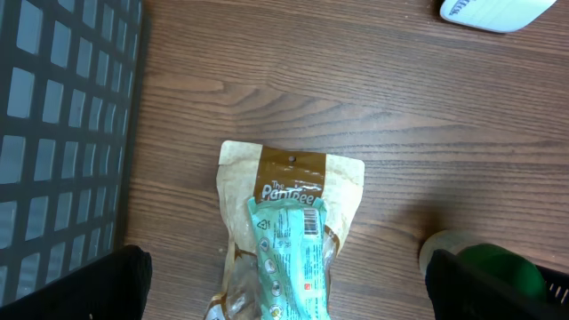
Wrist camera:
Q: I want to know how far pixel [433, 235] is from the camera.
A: 30.7 cm
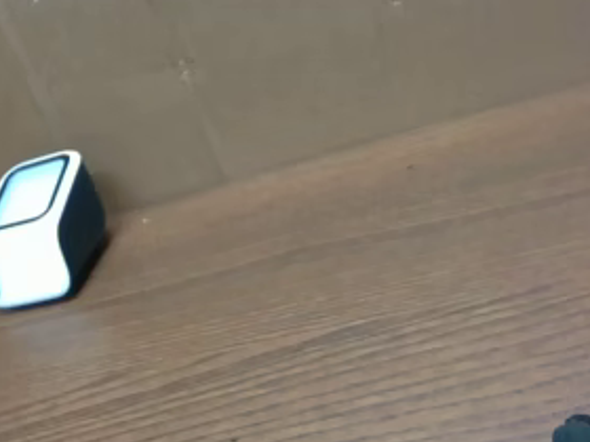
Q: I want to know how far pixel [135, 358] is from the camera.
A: 45.2 cm
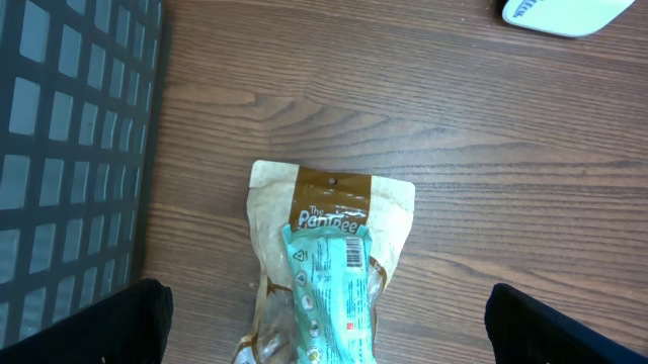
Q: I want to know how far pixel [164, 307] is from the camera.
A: 9.8 cm
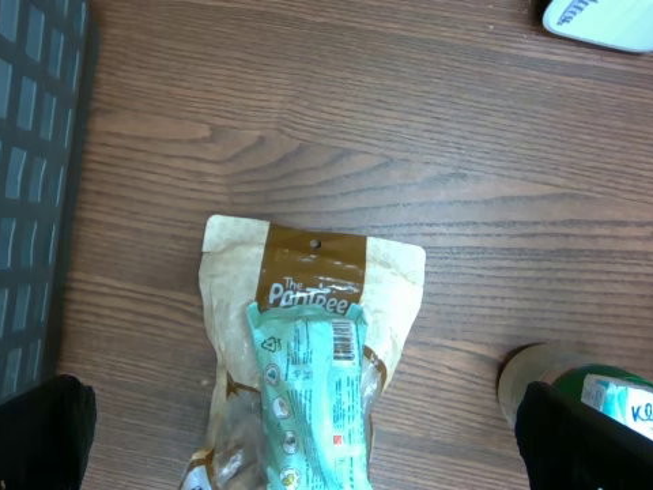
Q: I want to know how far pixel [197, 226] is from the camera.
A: 31.2 cm
